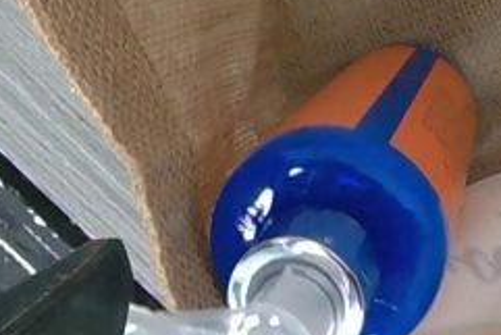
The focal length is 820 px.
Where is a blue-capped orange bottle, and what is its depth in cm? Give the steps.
Position in the image: (333, 223)
Edge pixels: (284, 126), (433, 296)
Apparent size = √((433 - 284)² + (296 - 126)²) = 226 px
Actual size ≈ 5.0 cm
Distance from the camera = focal length · actual size / apparent size = 820 · 5.0 / 226 = 18.1 cm
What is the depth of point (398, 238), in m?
0.176
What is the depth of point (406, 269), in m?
0.177
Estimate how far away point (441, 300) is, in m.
0.225
